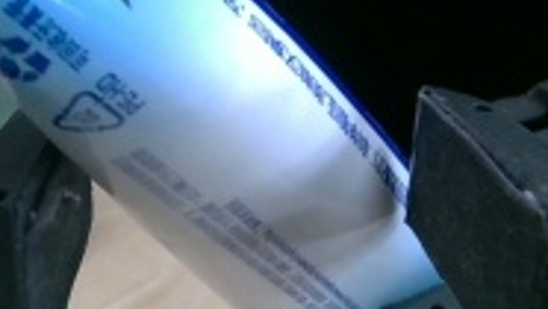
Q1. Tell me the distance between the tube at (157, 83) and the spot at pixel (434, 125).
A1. About 0.04 m.

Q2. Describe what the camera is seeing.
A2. A pale white and blue item with printed text lies diagonally between two dark gripper jaws. Part of a light tan surface shows at the lower left, and the upper right is very dark.

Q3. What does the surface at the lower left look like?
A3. Light tan, possibly wood

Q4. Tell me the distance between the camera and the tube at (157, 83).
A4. About 0.09 m.

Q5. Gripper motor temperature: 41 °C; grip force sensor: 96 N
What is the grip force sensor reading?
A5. The grip force sensor reads 96 N.

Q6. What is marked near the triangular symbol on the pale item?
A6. There is a dark recycling-style arrow symbol and some blurry printed characters near it.

